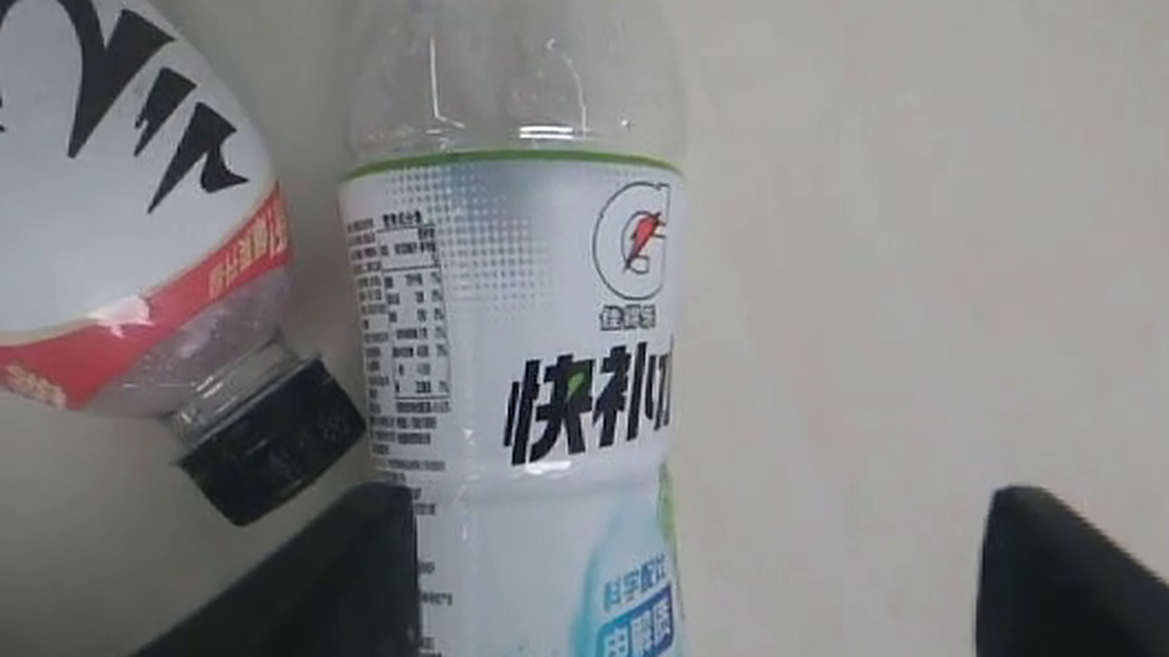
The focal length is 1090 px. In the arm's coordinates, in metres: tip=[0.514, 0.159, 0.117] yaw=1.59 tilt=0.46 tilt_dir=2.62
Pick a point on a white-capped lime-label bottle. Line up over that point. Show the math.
White-capped lime-label bottle: at (535, 416)
Where the gripper would land: (588, 459)
Offset right in the image ≈ -0.010 m
Offset up in the image ≈ 0.008 m
Image right, in the arm's axes = (cos(yaw), sin(yaw)) = (cos(1.59), sin(1.59)) = (-0.019, 1.000)
Image up, in the arm's axes = (-sin(yaw), cos(yaw)) = (-1.000, -0.019)
Move = offset right × image right + offset up × image up = -0.010 × (-0.019, 1.000) + 0.008 × (-1.000, -0.019) = (-0.008, -0.010) m
Target = tip + move = (0.514, 0.159) + (-0.008, -0.010) = (0.506, 0.149) m
Length of the move = √((-0.008)² + (-0.010)²) = 0.013 m
Already lined up (within 0.02 m)? 0.013 < 0.02, so yes
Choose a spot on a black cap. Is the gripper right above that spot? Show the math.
Black cap: at (273, 440)
Where the gripper would land: (588, 459)
Offset right in the image ≈ -0.055 m
Offset up in the image ≈ 0.002 m
Image right, in the arm's axes = (cos(yaw), sin(yaw)) = (cos(1.59), sin(1.59)) = (-0.019, 1.000)
Image up, in the arm's axes = (-sin(yaw), cos(yaw)) = (-1.000, -0.019)
Move = offset right × image right + offset up × image up = -0.055 × (-0.019, 1.000) + 0.002 × (-1.000, -0.019) = (-0.001, -0.055) m
Target = tip + move = (0.514, 0.159) + (-0.001, -0.055) = (0.513, 0.104) m
Length of the move = √((-0.001)² + (-0.055)²) = 0.055 m
Lined up (within 0.02 m)? 0.055 ≥ 0.02, so no
